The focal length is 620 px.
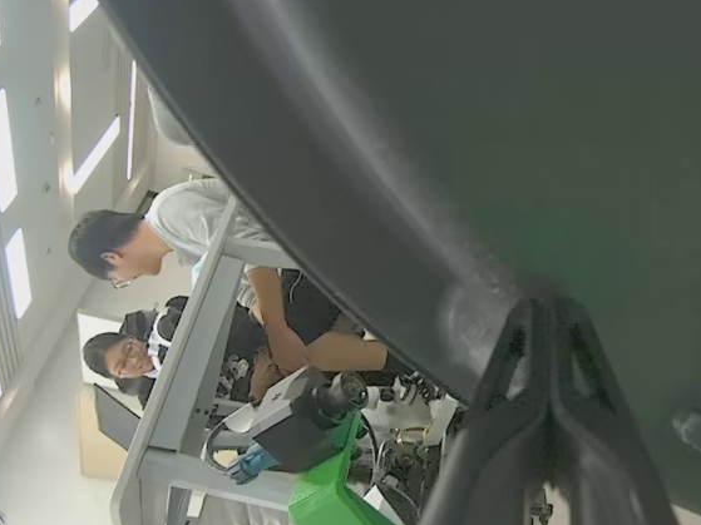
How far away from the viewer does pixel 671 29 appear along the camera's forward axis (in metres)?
0.09

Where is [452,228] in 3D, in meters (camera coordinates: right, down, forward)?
(0.016, -0.005, 0.101)

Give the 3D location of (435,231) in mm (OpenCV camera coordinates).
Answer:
(14, -5, 102)

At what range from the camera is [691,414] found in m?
0.11

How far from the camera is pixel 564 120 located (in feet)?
0.30

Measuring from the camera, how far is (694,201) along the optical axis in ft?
0.33

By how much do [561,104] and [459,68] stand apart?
0.65 inches

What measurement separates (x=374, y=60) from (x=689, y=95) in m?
0.05

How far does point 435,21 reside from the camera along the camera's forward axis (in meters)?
0.09

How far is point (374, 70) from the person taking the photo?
0.09m

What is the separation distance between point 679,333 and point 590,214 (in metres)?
0.03

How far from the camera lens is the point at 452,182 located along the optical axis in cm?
9.8

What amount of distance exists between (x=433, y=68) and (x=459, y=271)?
3.4cm

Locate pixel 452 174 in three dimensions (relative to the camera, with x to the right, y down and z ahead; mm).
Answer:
(16, -14, 97)

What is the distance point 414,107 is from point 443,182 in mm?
12

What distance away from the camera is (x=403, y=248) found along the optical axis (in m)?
0.10

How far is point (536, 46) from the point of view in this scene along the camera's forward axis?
8.9 cm
